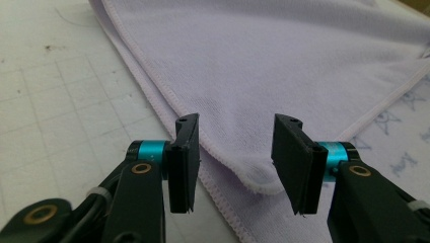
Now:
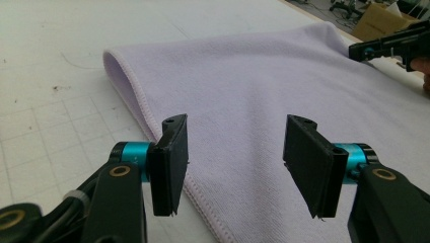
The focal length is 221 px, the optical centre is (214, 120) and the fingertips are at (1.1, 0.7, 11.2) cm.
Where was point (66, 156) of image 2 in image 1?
[58, 124]
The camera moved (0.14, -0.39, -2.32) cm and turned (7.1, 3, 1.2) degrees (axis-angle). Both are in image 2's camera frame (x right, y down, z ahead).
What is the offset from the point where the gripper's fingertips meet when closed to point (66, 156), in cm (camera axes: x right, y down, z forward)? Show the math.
In image 1: (58, 124)
Lens distortion: small
Without the rotation = (58, 124) rotated by (-7.1, -3, -1.2) degrees = (38, 156)
Disparity in x = 38 - 66 = -28 px
Pixels from centre = 38 - 214 = -176 px
Depth = (focal length × move right - pixels from centre × move ahead) / disparity = (221 × 0.14 - (-176) × (-2.32)) / (-28) = (30.94 - 408.32) / (-28) = -377.38 / (-28) = 13.5 cm
Right of the camera ≈ -9.2 cm
Down from the camera ≈ 2.2 cm
From the fingertips = (right, down, depth) - fingertips = (-9.2, 2.2, 13.5) - (1.1, 0.7, 11.2) = (-10.3, 1.5, 2.3) cm
Between the fingers? no
